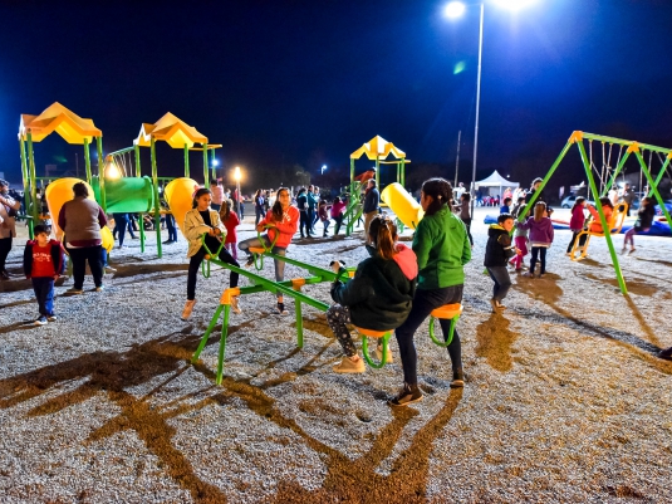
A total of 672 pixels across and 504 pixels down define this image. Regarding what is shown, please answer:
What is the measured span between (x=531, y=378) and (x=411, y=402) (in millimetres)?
1276

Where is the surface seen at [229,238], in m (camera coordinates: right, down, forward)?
(-1.71, -0.22, 6.85)

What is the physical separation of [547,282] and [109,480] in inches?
304

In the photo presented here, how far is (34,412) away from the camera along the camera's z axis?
10.7 ft

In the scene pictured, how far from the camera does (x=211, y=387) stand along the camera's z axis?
12.2ft

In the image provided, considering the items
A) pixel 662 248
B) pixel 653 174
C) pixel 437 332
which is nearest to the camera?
pixel 437 332

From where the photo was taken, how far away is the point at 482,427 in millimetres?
3150

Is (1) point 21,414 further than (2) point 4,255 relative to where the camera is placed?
No

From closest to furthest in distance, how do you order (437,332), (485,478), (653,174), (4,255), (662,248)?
1. (485,478)
2. (437,332)
3. (4,255)
4. (662,248)
5. (653,174)

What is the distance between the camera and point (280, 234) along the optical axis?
5885mm

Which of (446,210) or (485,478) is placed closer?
(485,478)

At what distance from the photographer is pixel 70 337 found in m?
4.95

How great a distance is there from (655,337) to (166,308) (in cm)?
627

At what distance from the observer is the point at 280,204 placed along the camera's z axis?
5963 mm

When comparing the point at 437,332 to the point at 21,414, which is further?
the point at 437,332

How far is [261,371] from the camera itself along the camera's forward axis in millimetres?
4065

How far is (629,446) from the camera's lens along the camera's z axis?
294cm

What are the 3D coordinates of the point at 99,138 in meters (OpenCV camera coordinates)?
(-4.76, -2.28, 8.62)

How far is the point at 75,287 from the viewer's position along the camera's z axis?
22.7 ft

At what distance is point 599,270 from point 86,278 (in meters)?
10.3

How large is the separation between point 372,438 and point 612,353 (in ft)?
10.2

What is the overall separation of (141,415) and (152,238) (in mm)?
12537

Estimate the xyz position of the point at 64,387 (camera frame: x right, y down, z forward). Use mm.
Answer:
(-2354, 1177, 3703)
